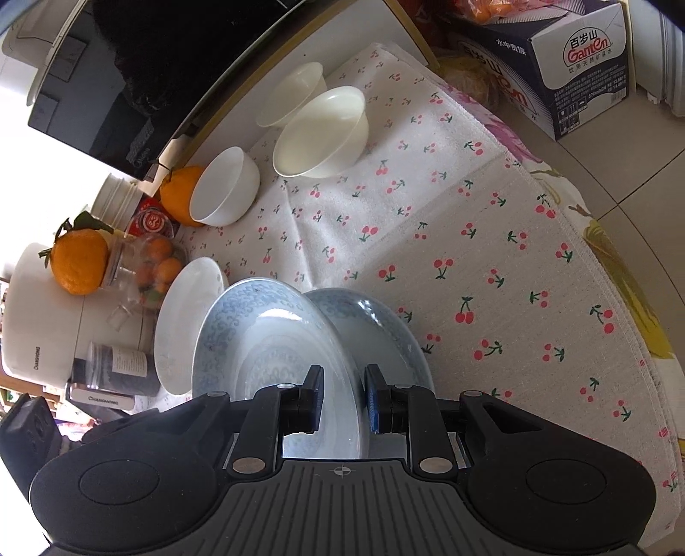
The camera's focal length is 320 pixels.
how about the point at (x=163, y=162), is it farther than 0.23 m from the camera Yes
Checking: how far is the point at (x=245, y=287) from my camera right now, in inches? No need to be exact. 7 in
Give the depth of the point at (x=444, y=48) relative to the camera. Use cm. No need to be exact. 54 cm
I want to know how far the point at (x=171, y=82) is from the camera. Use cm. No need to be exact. 31 cm
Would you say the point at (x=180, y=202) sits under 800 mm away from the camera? Yes
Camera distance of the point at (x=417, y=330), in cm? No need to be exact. 21 cm
